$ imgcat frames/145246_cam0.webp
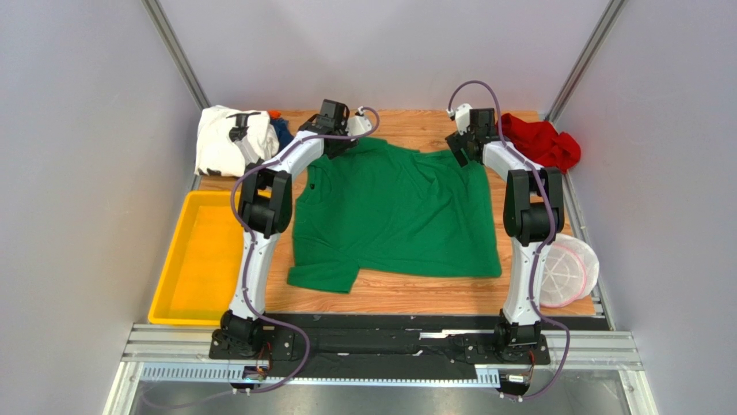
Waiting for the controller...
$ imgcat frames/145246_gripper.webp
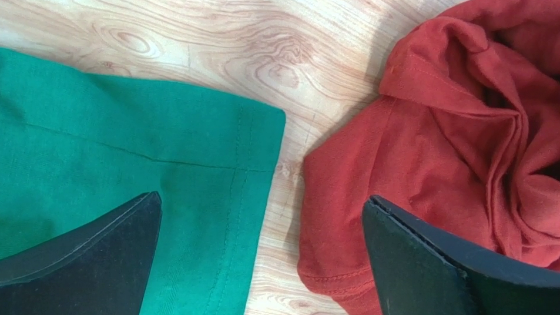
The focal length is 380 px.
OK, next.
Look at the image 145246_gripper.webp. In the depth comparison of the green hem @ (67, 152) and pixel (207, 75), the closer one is the green hem @ (67, 152).
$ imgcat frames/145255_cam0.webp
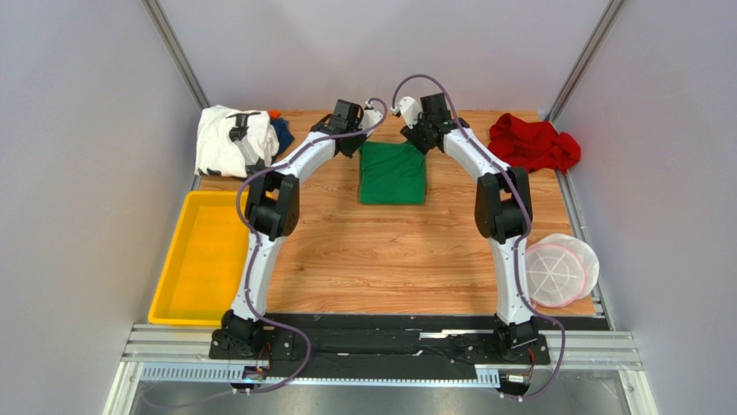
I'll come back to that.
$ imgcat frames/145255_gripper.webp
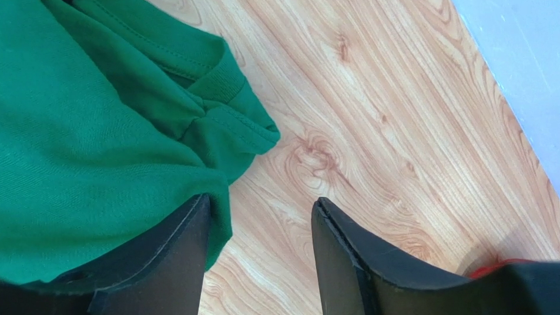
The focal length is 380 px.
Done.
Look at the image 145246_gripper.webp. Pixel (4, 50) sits 133 millimeters from the camera.
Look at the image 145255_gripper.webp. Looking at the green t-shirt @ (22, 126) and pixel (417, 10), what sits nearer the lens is the green t-shirt @ (22, 126).
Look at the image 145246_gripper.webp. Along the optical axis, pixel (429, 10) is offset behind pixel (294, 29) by 40 millimeters.
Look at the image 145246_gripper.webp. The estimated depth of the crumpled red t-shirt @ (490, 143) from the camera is 207 millimeters.
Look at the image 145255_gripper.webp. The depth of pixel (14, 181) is 142 millimeters.
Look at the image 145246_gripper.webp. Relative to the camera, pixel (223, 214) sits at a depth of 185 millimeters.
